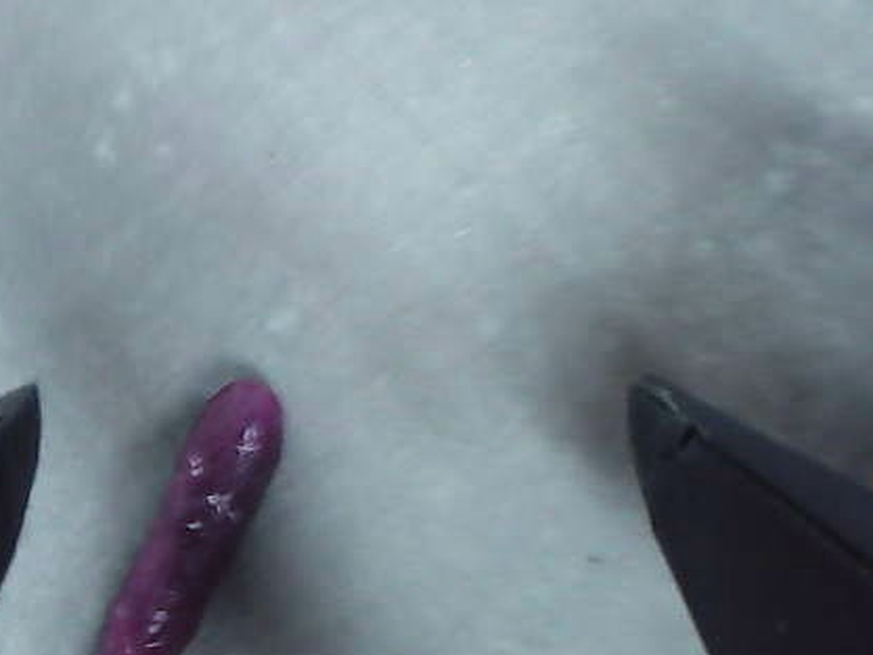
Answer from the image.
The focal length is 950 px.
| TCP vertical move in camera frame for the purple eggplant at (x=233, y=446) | down |
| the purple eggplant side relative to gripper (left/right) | left |
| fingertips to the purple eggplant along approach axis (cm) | 21.7 |
